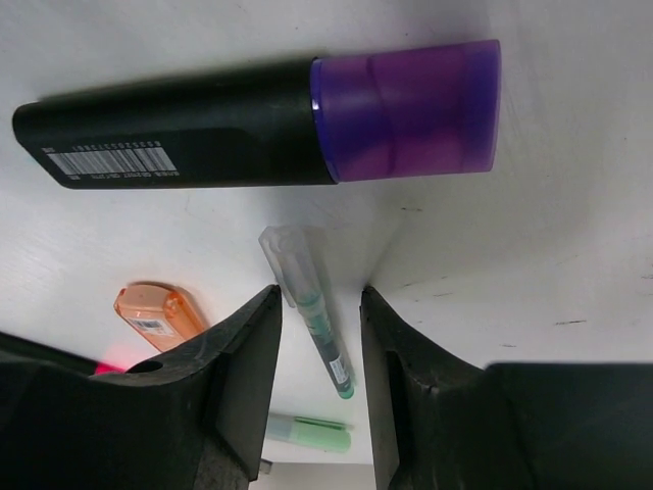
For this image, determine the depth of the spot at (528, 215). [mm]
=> 108
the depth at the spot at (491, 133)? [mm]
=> 74
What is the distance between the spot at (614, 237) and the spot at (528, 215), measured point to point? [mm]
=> 27
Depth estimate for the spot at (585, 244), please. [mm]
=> 114
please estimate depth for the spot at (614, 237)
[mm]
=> 111
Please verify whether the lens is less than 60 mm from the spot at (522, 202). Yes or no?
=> No.
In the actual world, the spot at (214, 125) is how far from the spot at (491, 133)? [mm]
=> 53
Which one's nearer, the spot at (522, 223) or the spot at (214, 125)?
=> spot at (214, 125)
